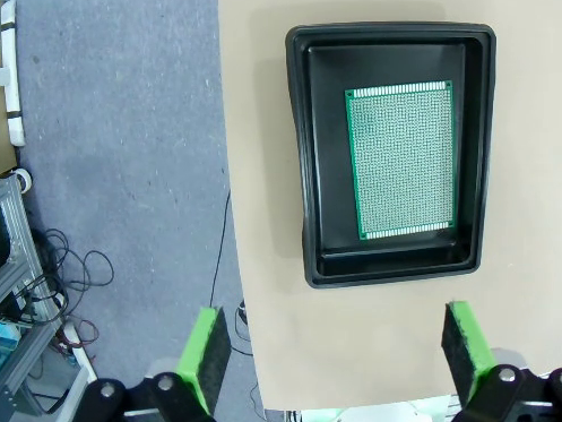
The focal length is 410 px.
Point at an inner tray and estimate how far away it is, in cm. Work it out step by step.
Pixel: (334, 58)
Edges: (300, 158), (487, 143)
Apparent size = sqrt((487 - 300)**2 + (158 - 143)**2) = 188 px
Real size ~ 13.1 cm
Depth = focal length * real size / apparent size = 410 * 13.1 / 188 = 28.6 cm
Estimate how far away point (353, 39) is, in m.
0.25
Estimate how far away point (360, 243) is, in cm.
32.5
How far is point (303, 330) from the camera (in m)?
0.35
